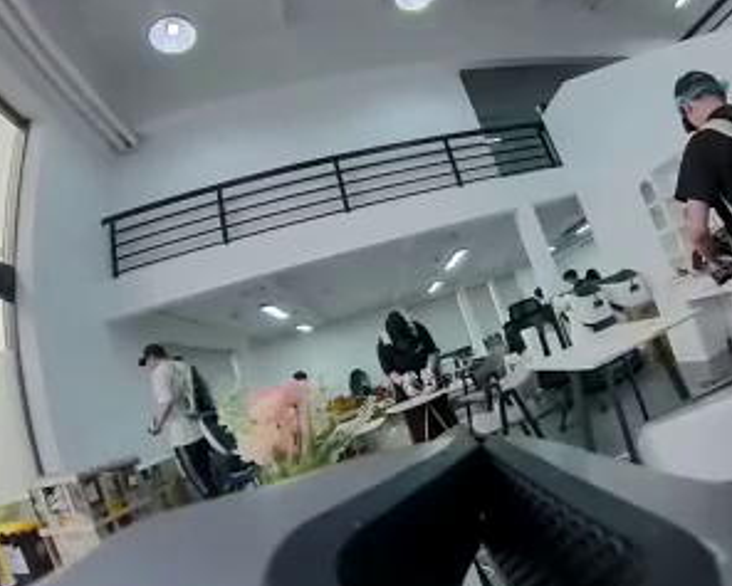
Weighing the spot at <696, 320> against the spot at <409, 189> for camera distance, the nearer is the spot at <696, 320>.
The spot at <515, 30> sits sixteen feet from the camera.
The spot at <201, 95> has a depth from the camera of fifteen feet.
